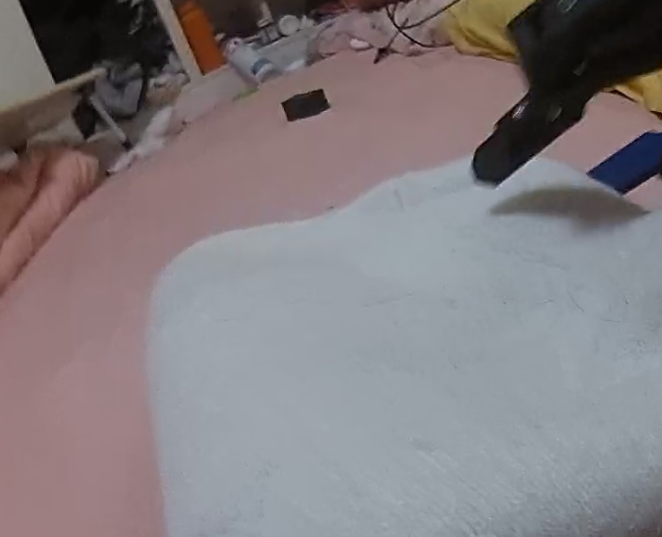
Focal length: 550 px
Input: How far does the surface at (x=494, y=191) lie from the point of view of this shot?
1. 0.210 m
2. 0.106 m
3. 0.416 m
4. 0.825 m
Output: 1
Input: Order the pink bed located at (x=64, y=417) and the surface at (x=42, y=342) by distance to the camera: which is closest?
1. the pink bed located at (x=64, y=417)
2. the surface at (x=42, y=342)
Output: 1
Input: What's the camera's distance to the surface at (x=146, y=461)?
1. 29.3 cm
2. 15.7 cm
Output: 1
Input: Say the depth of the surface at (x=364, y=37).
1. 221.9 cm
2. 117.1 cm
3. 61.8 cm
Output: 2
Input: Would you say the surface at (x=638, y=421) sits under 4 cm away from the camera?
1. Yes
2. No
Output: 2
